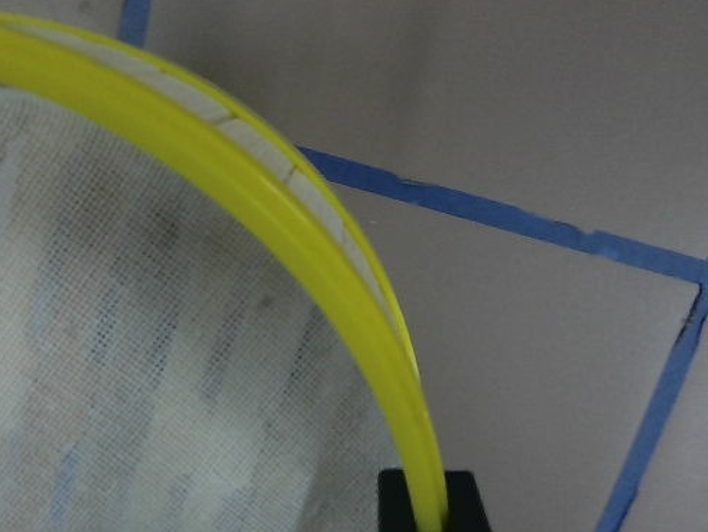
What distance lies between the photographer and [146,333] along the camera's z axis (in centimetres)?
15.8

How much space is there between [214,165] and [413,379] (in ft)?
0.180

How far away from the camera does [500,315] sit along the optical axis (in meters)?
0.268

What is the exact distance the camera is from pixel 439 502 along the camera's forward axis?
0.435 feet

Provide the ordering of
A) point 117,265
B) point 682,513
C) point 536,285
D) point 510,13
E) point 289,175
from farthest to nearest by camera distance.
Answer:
point 682,513 → point 536,285 → point 510,13 → point 117,265 → point 289,175

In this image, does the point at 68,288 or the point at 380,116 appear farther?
the point at 380,116

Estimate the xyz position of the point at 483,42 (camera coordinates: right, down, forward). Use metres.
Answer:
(0.047, -0.081, 0.241)

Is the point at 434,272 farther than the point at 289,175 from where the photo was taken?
Yes

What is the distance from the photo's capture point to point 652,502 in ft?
0.939

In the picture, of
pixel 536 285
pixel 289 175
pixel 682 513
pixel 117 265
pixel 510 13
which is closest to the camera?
pixel 289 175

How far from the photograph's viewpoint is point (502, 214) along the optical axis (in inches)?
10.12

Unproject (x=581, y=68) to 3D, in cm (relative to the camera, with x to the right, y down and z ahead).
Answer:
(8.3, -7.2, 24.0)

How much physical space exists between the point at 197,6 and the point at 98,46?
133mm

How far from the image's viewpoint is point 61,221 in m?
0.148

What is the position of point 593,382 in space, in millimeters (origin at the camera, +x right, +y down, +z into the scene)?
(99, 48, 273)

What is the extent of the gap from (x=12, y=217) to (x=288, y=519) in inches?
3.80

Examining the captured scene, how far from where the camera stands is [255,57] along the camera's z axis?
0.813 feet

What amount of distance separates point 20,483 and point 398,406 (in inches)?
4.11

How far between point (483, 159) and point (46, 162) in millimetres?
159

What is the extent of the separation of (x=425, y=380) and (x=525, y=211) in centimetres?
8.1

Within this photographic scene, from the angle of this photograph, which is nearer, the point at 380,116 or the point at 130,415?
the point at 130,415

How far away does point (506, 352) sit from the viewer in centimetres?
27.2

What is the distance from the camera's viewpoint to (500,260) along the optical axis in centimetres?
26.2
